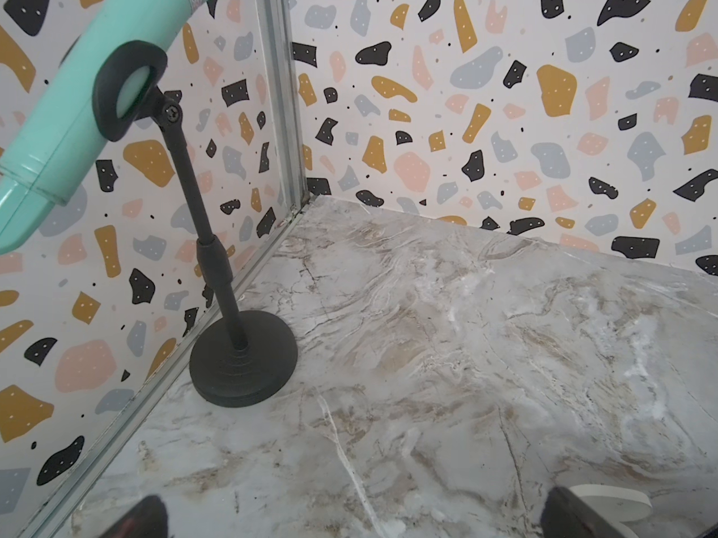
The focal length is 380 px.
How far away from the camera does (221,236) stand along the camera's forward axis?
0.53m

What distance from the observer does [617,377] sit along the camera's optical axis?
39.2cm

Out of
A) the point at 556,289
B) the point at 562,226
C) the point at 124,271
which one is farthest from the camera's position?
the point at 562,226

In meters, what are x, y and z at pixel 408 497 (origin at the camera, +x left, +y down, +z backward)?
(-0.042, 0.182, -0.311)

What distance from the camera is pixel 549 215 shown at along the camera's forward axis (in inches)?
21.99

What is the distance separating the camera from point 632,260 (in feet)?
1.74

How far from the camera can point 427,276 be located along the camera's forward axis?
0.50 m

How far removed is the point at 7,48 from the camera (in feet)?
0.91

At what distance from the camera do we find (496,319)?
450 mm

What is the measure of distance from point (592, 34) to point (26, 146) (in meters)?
0.51

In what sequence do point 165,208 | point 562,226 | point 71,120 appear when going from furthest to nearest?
point 562,226
point 165,208
point 71,120

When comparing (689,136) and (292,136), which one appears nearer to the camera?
(689,136)

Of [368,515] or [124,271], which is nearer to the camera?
[368,515]

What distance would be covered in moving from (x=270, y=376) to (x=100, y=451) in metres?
0.19

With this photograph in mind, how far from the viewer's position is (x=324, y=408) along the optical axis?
0.37 m

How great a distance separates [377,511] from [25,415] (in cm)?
32.0

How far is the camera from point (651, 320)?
447mm

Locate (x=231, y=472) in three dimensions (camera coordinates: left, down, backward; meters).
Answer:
(0.114, 0.171, -0.326)

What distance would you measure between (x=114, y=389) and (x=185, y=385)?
3.52 inches

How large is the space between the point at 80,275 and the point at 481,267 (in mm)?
454

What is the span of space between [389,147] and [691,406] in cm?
46.0

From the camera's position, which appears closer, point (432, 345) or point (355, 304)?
point (432, 345)

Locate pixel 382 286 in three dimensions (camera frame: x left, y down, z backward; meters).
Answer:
(-0.030, 0.023, -0.489)
